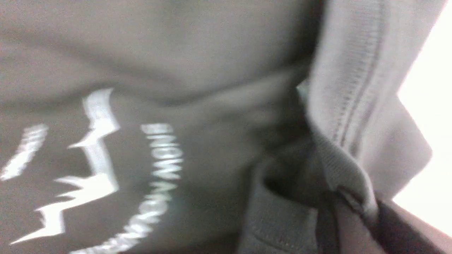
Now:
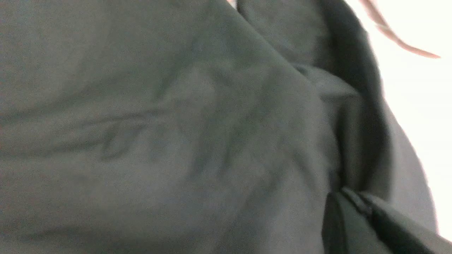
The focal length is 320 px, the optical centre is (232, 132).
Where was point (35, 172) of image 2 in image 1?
out of view
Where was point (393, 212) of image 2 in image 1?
on the gripper
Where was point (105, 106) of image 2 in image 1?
out of view
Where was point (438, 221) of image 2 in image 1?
out of view
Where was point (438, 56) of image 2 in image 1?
out of view
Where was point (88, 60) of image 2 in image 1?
out of view
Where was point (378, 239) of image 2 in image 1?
on the gripper
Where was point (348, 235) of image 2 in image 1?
on the gripper
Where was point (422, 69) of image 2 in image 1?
out of view
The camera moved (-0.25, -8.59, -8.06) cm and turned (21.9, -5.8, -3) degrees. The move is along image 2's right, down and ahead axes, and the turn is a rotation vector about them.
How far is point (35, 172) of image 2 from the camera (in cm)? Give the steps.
Same point in image 1: out of view, so can't triangulate
Depth by eye ≈ 25.8 cm
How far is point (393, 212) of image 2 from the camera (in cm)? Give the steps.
Same point in image 1: it moves with the camera, so can't triangulate
Depth by eye ≈ 9.4 cm
